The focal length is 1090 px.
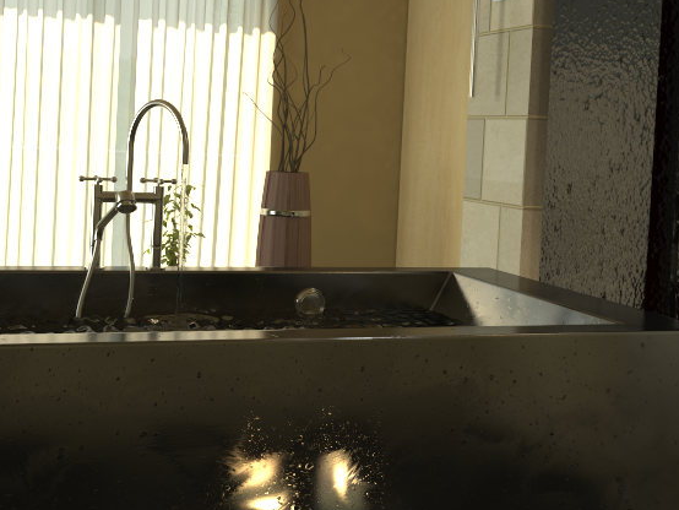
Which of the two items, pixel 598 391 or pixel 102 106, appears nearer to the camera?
pixel 598 391

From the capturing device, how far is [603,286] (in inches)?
129

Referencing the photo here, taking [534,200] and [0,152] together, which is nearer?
[534,200]

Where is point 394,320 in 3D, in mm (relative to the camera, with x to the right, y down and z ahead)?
(151, 180, 3020)

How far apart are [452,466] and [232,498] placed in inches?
17.8

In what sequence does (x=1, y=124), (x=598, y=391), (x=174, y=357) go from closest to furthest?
(x=174, y=357) → (x=598, y=391) → (x=1, y=124)

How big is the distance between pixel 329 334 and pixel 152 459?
0.40 m

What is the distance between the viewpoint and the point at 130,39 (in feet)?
16.3

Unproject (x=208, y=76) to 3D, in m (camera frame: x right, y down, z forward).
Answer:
(-0.62, -0.85, 5.12)

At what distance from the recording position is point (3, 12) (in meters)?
4.76

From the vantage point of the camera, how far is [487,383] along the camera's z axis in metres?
2.21

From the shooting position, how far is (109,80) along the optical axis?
4.97 metres

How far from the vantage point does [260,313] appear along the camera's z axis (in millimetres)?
3019

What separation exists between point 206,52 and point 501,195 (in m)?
1.90

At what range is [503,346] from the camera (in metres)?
2.21

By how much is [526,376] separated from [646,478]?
15.2 inches

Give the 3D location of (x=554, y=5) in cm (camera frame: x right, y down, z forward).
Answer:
(71, -82, 354)

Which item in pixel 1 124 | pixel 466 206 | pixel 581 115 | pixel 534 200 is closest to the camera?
pixel 581 115

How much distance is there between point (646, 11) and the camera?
3.07m

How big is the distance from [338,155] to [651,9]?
255cm

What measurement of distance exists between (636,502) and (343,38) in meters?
3.45

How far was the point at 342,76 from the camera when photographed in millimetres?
5380

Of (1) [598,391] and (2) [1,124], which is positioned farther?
(2) [1,124]
